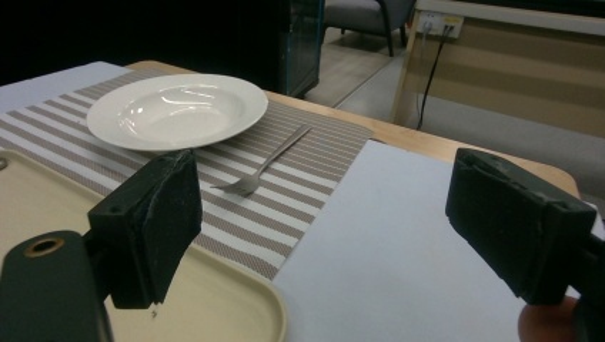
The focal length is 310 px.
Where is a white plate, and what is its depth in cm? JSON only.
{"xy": [174, 111], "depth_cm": 42.9}
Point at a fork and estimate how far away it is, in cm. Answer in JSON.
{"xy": [244, 187], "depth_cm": 31.8}
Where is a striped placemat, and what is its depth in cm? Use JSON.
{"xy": [254, 225], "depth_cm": 27.8}
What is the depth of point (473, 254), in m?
0.263
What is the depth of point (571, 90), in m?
1.148
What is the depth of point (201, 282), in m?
0.227
